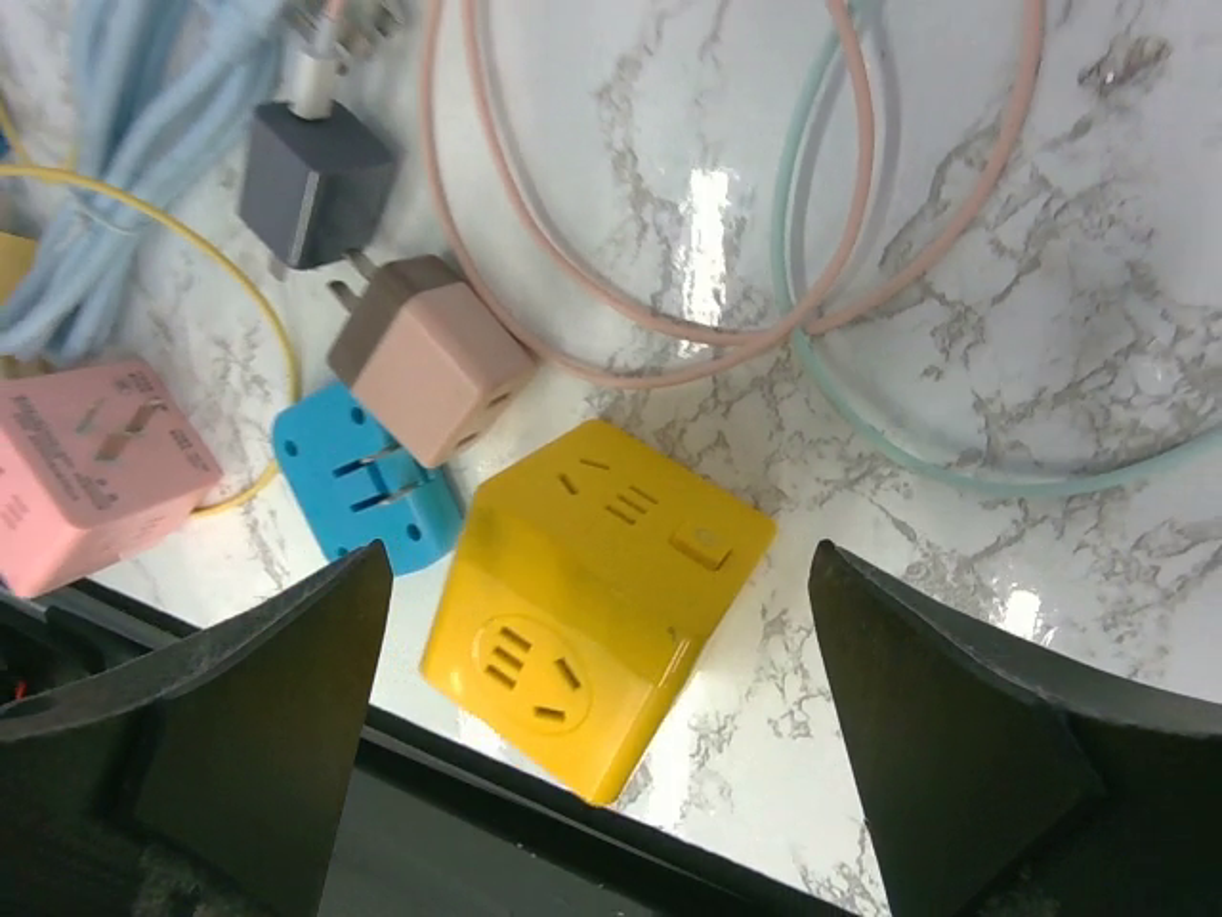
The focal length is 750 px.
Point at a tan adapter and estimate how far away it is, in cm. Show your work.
Pixel: (424, 360)
Edges: (357, 399), (472, 290)
Apparent size = √((472 − 357)² + (399 − 290)²) = 158 px
Real size ≈ 4.4 cm
Depth = focal length × real size / apparent size = 750 × 4.4 / 158 = 20.9 cm
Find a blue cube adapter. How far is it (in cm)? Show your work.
Pixel: (363, 486)
Edges: (321, 388), (415, 570)
Apparent size = √((415 − 321)² + (570 − 388)²) = 205 px
Real size ≈ 6.4 cm
Depth = focal length × real size / apparent size = 750 × 6.4 / 205 = 23.4 cm
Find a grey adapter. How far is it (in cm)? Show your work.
Pixel: (316, 182)
Edges: (305, 269), (330, 107)
Apparent size = √((330 − 305)² + (269 − 107)²) = 164 px
Real size ≈ 4.4 cm
Depth = focal length × real size / apparent size = 750 × 4.4 / 164 = 20.1 cm
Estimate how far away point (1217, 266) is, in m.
0.136
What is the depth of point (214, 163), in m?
0.237
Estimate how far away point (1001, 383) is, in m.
0.159
